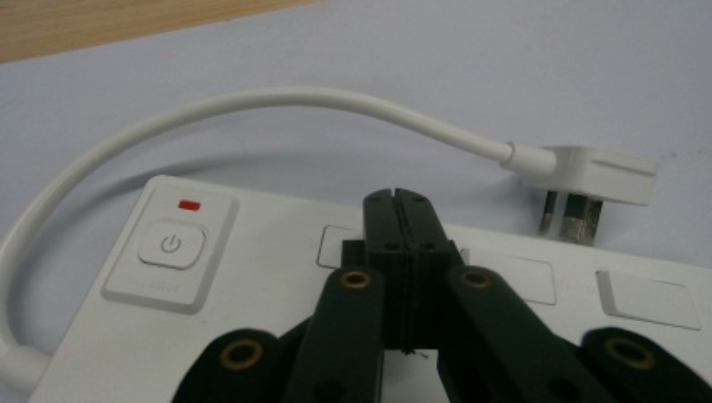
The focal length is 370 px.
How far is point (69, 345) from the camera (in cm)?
9.6
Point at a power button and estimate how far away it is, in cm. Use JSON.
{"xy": [172, 242], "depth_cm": 10.9}
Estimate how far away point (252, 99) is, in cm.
12.9
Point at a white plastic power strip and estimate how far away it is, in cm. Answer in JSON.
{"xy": [224, 256], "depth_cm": 11.1}
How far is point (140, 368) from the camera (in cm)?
9.4
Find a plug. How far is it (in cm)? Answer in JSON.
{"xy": [602, 175], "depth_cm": 12.5}
